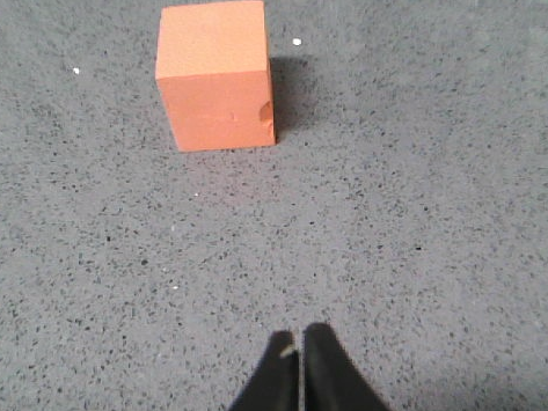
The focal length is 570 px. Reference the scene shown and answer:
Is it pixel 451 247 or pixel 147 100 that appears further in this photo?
pixel 147 100

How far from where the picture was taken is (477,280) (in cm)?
29.0

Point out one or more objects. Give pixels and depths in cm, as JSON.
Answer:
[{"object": "orange cube", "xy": [217, 73], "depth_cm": 30.4}]

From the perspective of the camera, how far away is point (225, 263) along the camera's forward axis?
309 mm

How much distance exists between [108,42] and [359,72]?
184 mm

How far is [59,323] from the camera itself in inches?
11.74

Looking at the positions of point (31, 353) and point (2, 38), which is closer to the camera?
point (31, 353)

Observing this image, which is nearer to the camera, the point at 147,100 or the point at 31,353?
the point at 31,353

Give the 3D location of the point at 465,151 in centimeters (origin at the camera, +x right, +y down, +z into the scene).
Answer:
(11.6, -3.3, 33.9)

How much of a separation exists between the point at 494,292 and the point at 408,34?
204 mm

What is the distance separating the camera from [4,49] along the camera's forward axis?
1.403ft

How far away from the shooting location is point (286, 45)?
1.328 feet

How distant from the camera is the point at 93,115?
0.382 m

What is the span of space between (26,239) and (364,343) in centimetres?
19.8

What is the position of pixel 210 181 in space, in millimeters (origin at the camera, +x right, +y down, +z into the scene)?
(-38, -15, 342)

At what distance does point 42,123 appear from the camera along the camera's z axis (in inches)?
15.02

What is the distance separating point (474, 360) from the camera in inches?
10.50

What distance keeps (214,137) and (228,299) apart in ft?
0.339
